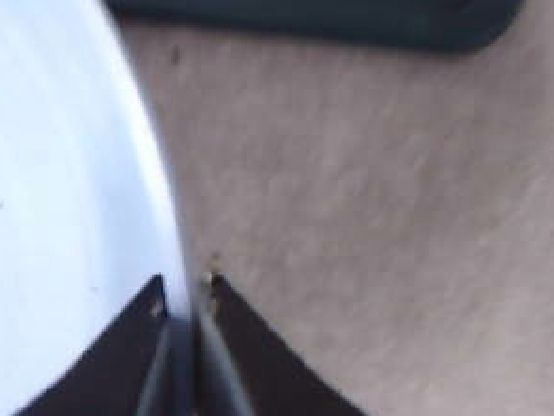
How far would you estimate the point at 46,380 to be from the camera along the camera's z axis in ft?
0.528

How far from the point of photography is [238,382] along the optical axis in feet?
0.320

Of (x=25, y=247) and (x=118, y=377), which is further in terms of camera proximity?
(x=25, y=247)

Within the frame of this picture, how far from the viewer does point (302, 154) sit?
0.297 m

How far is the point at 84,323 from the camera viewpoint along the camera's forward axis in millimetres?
156

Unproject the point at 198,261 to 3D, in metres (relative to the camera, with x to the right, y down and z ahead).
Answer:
(-0.027, 0.019, 0.299)

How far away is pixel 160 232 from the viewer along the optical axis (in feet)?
0.394

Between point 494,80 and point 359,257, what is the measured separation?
0.073m

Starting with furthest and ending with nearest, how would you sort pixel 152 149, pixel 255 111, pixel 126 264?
1. pixel 255 111
2. pixel 126 264
3. pixel 152 149

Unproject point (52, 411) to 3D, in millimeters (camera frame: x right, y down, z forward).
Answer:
(-23, 21, 89)

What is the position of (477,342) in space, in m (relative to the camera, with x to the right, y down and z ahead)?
(0.061, 0.041, 0.279)

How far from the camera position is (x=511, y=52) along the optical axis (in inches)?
11.37

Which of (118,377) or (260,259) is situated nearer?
(118,377)

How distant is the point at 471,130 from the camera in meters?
0.288

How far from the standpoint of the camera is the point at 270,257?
294mm

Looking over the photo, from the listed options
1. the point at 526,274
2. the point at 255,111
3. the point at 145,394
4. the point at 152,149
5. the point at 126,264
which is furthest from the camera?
the point at 255,111

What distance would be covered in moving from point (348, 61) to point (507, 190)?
0.222ft

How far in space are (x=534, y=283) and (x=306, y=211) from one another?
0.074m

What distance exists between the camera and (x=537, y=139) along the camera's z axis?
284mm

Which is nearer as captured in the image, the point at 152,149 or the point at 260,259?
the point at 152,149

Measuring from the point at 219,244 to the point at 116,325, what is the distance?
188 mm

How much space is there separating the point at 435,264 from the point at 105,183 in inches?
6.28

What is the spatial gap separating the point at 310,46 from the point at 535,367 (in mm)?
126
